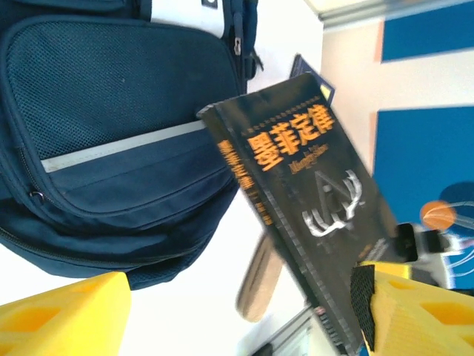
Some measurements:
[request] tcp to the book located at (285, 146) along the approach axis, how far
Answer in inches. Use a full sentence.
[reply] The gripper's remaining advance to be level with the book located at (285, 146) is 6in.
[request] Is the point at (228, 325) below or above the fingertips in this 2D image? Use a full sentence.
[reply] The point at (228, 325) appears below the fingertips in the 2D image.
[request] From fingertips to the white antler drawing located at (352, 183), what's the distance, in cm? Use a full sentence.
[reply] The straight-line distance between the gripper tips and the white antler drawing located at (352, 183) is 21cm.
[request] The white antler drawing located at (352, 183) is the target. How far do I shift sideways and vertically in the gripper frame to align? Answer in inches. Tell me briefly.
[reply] The gripper should go 4in right and 2in down.
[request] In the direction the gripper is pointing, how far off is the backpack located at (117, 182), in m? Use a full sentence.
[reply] Projected onto the approach axis, the distance from the fingertips to the backpack located at (117, 182) comes to 0.15m.
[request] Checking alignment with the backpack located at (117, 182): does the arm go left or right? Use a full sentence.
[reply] To reach the backpack located at (117, 182), the hand has to go left.
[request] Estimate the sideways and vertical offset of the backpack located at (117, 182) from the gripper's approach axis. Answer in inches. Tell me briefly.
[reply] It's 4in left and 2in down.
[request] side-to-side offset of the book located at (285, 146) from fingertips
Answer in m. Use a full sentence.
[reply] Centering the tool tip on the book located at (285, 146) calls for a sideways translation of 0.04m right.
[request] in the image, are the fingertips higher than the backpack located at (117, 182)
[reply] No.
